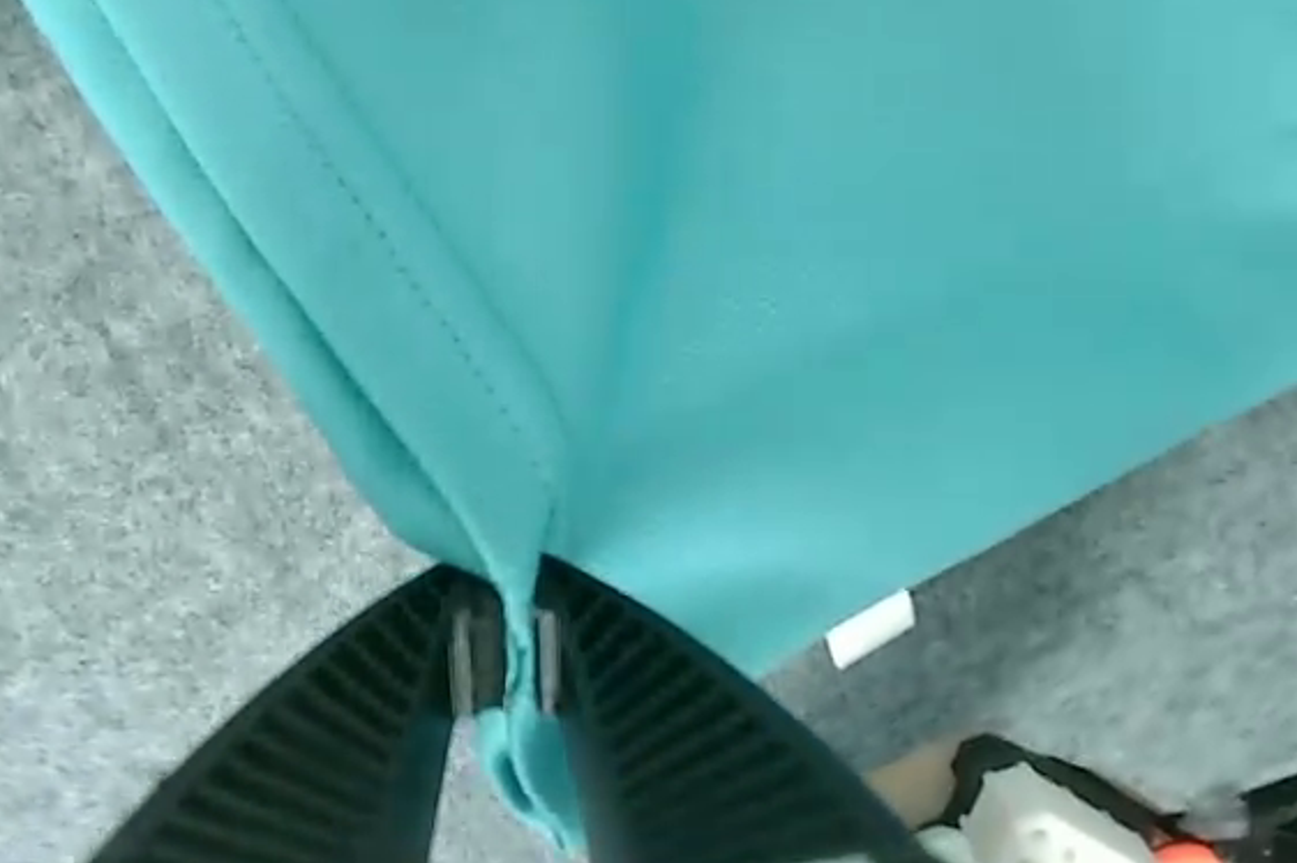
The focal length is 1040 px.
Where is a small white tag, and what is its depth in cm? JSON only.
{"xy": [845, 654], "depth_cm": 21.9}
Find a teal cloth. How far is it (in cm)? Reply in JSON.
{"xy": [728, 231], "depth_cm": 16.4}
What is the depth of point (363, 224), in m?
0.148
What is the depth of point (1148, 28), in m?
0.157
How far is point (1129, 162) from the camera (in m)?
0.167
